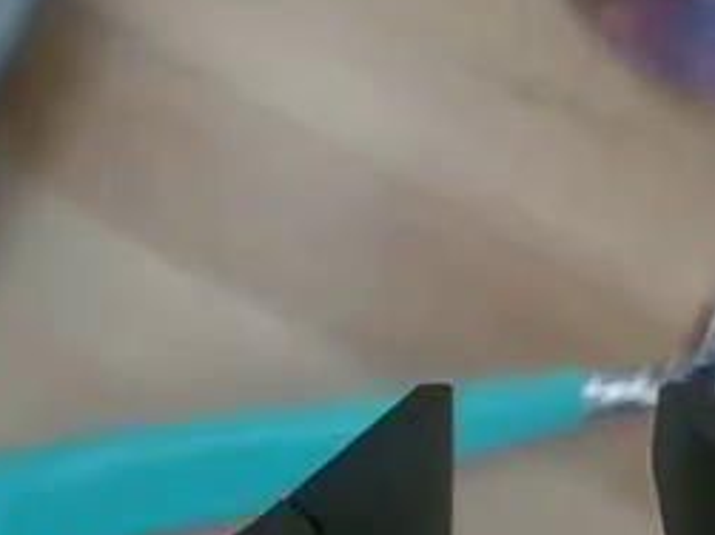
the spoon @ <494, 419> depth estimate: 17 cm
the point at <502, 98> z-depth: 19 cm
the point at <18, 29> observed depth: 19 cm
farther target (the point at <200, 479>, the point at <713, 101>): the point at <713, 101>
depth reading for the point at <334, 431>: 17 cm
